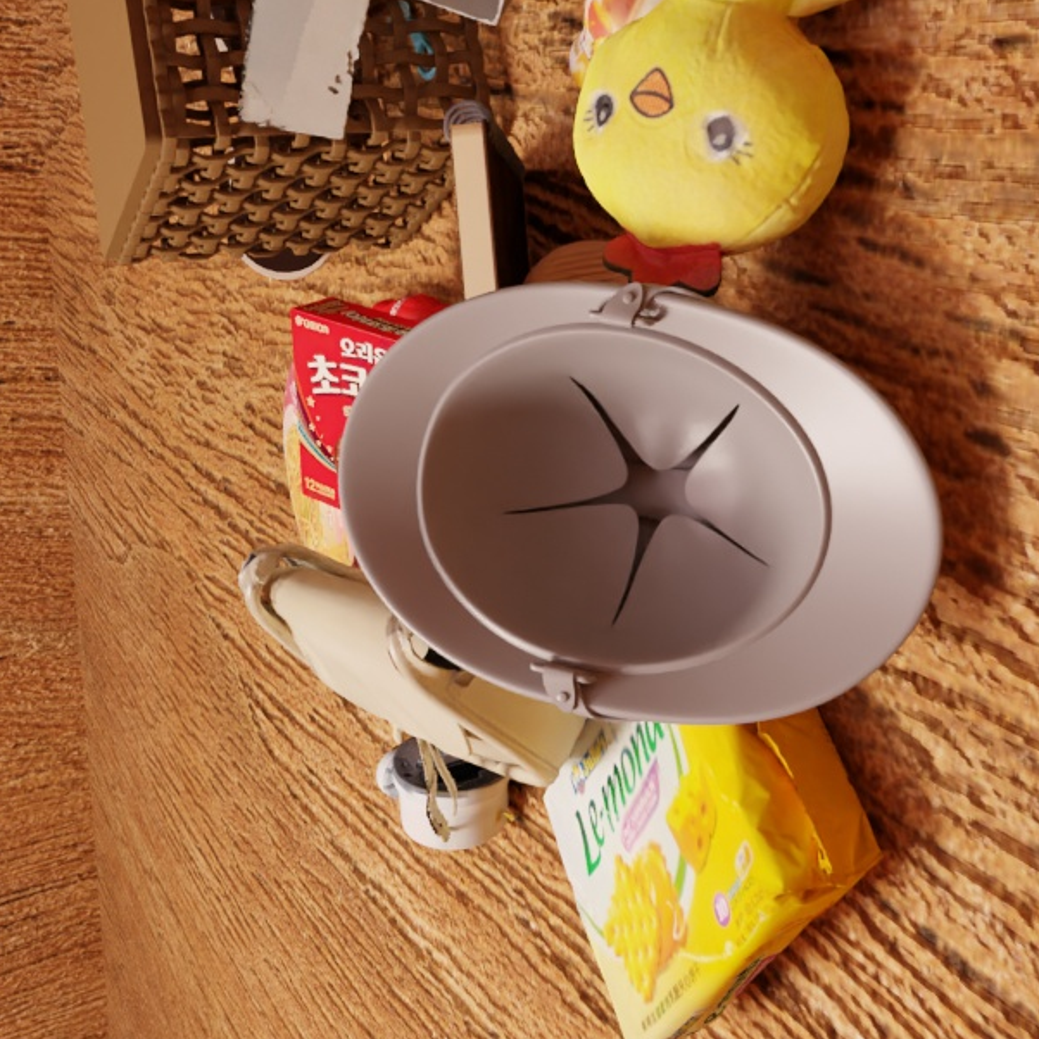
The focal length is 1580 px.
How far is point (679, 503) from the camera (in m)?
0.653
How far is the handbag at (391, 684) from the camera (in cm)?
85.6
